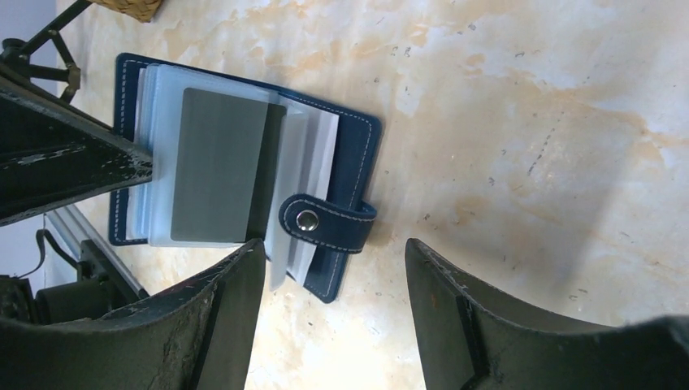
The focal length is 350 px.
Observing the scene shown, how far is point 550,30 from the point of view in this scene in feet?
0.40

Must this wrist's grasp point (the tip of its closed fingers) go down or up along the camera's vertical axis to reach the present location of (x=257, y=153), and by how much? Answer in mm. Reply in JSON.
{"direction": "up", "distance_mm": 44}

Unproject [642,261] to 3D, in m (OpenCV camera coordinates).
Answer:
(0.095, 0.020, 0.111)

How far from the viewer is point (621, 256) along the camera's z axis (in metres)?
0.11

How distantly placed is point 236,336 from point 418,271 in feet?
0.21

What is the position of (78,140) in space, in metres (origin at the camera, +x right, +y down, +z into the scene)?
(-0.121, -0.026, 0.158)

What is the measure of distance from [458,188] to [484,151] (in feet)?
0.06

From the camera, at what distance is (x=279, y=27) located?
203 mm

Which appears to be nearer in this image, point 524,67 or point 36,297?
point 524,67

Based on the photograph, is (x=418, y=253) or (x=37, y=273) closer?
(x=418, y=253)

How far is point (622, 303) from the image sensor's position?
11.5 cm

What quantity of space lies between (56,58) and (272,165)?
0.39 meters

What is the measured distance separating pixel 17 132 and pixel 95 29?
312 millimetres

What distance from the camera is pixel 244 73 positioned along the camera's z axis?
0.743 feet

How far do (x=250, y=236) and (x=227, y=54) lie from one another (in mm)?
125

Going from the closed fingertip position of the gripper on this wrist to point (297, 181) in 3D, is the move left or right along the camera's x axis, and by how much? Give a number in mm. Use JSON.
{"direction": "left", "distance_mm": 21}

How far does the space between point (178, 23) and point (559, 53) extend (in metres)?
0.27

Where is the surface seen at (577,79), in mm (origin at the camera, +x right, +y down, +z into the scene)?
(79, -40, 117)

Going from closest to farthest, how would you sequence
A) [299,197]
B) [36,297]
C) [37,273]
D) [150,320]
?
[150,320]
[299,197]
[36,297]
[37,273]

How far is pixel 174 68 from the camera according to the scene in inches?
6.59

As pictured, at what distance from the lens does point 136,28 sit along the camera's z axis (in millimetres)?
316

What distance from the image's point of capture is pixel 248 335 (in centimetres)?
12.0

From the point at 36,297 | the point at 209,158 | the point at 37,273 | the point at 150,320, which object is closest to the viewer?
the point at 150,320

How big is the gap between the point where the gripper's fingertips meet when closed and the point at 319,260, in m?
0.05

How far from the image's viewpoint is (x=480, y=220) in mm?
142

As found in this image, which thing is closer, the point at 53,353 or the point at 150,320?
the point at 53,353

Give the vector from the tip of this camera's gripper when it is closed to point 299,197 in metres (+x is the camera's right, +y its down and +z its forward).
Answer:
(-0.016, -0.020, 0.005)
